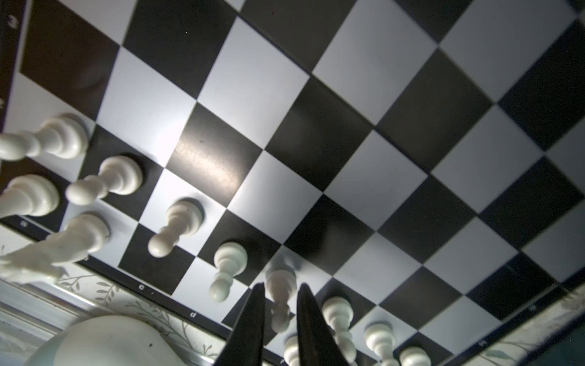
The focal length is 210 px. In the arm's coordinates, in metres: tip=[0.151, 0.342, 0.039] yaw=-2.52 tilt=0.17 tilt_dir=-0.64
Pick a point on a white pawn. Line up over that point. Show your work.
White pawn: pixel (280, 294)
Going straight down, the gripper lands at: (280, 295)
Offset right in the image ≈ 0.000 m
Offset up in the image ≈ 0.000 m
Image right, in the arm's axes = (cos(yaw), sin(yaw)) = (cos(-2.52), sin(-2.52)) = (-0.813, -0.582)
Image up, in the arm's axes = (-sin(yaw), cos(yaw)) = (0.582, -0.813)
Move = offset right × image right + offset up × image up = 0.000 × (-0.813, -0.582) + 0.000 × (0.582, -0.813) = (0.000, 0.000) m
Goal = tip + move = (0.151, 0.342) + (0.000, 0.000) = (0.151, 0.342) m
Length of the move = √(0.000² + 0.000²) = 0.000 m
Already lined up (within 0.02 m)? 0.000 < 0.02, so yes
